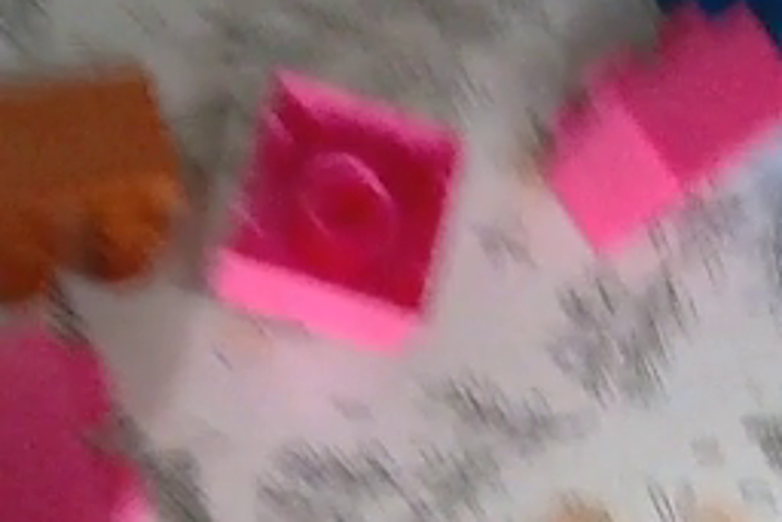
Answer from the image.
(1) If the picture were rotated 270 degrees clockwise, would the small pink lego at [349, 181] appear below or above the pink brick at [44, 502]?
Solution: above
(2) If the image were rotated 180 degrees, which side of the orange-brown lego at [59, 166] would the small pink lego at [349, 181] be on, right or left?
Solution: left
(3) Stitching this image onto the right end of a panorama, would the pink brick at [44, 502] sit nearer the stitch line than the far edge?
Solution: yes
